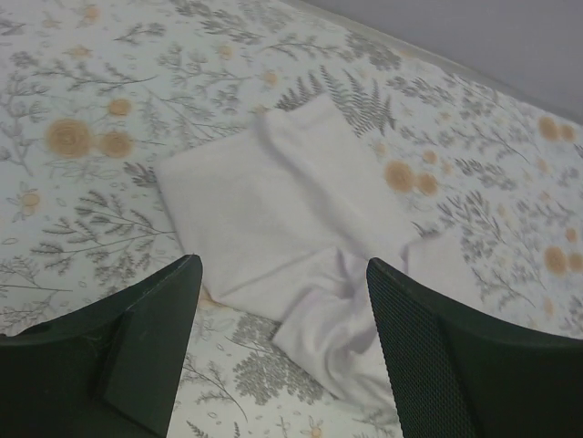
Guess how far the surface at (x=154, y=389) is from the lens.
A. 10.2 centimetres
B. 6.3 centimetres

A.

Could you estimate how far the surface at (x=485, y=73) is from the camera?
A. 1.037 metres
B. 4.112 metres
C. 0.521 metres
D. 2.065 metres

C.

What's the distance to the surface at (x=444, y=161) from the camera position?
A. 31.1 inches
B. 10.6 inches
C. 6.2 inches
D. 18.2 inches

D.

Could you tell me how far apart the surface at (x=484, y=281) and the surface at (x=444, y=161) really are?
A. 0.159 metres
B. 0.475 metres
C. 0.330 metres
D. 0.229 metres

A.

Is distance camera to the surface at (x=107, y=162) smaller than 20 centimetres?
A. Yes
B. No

B.

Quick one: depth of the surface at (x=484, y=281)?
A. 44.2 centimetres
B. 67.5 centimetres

A.

